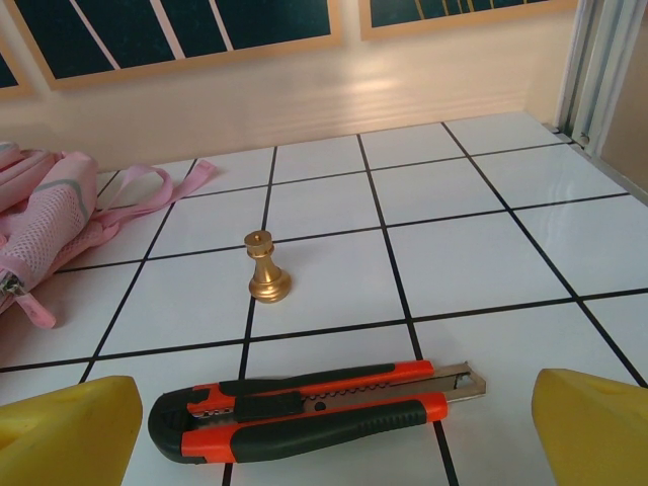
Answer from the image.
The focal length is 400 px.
Can you see whether pixel [235, 26] or pixel [438, 392] is farther from the camera?
=> Pixel [235, 26].
Give the depth of the utility knife at [304, 410] relative to the camera.
=> Approx. 18.9cm.
How much distance lies between pixel [235, 26] and pixel [201, 51], point to point?
=> Approx. 4.5cm.
What's the difference between how far pixel [201, 51] is and how far pixel [245, 320] is from the camera?
=> Approx. 16.3cm.
closest to cam between pixel [291, 160] and pixel [336, 429]?
=> Pixel [336, 429].
